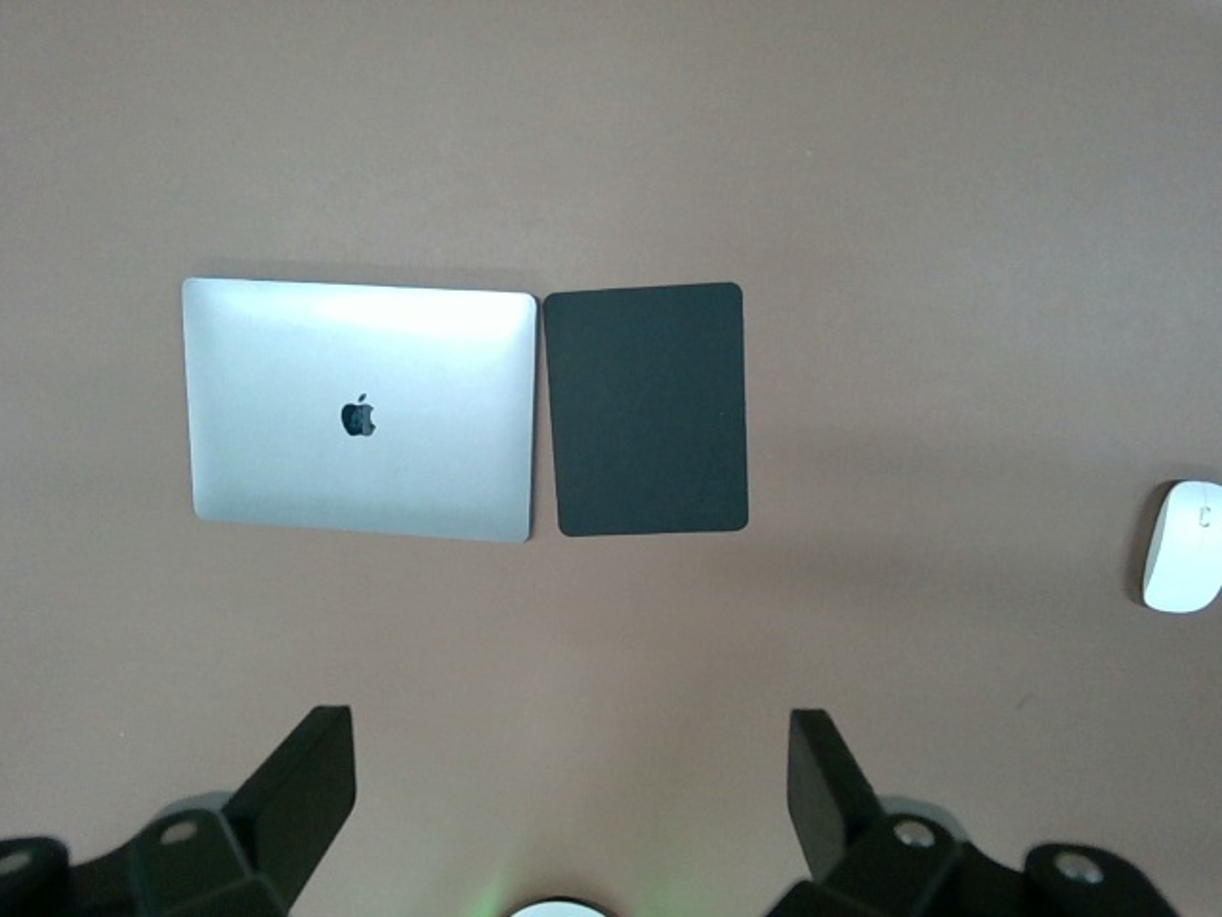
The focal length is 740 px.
the way the mouse @ 1186,545 has to move sideways to be horizontally centred in the shot: left.
Carrying the silver laptop @ 363,409 to the mouse @ 1186,545 means a horizontal move to the right in the frame.
